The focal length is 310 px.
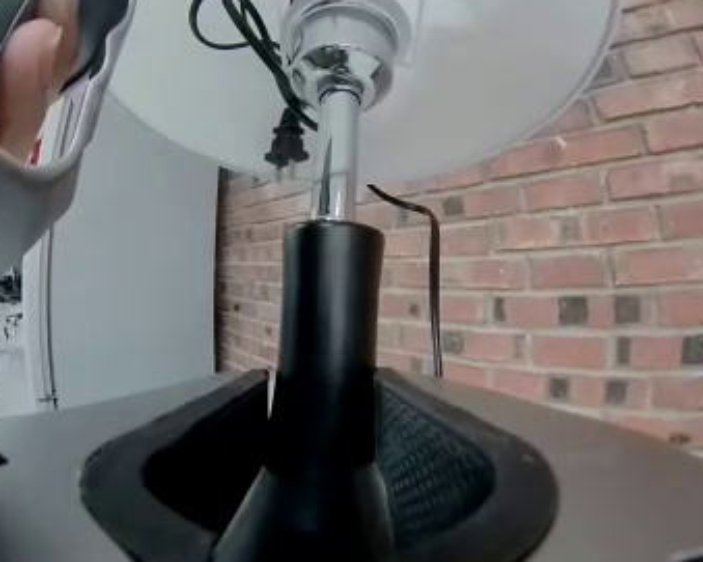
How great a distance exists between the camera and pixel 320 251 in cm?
10.2

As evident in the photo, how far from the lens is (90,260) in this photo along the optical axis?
0.68 meters

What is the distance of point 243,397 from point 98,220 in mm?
890

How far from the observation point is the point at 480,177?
49.7 cm

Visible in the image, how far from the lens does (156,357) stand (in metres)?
0.84

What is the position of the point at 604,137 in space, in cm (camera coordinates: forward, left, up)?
(36.5, -37.8, 19.0)

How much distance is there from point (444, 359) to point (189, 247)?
0.80 meters

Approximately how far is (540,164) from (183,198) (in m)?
0.94

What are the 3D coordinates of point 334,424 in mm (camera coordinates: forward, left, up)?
(104, 5, -48)

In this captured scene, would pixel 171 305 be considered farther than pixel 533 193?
Yes

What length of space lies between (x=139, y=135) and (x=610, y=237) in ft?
3.69

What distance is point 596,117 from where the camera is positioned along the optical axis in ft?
1.20

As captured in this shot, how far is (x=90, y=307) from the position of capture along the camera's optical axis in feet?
2.24

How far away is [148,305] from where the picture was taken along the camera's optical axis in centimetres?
81.5

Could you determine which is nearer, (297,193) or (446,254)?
(446,254)

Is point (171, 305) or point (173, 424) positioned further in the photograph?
point (171, 305)

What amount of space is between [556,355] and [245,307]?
84.2 cm

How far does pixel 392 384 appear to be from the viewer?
105 millimetres

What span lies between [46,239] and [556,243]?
1.09 m

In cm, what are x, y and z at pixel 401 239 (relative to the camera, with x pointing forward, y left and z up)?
(60.6, -9.8, 7.9)

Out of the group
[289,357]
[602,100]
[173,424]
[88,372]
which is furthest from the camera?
[88,372]

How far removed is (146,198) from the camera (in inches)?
30.78

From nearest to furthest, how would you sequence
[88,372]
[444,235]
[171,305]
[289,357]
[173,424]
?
[173,424], [289,357], [444,235], [88,372], [171,305]
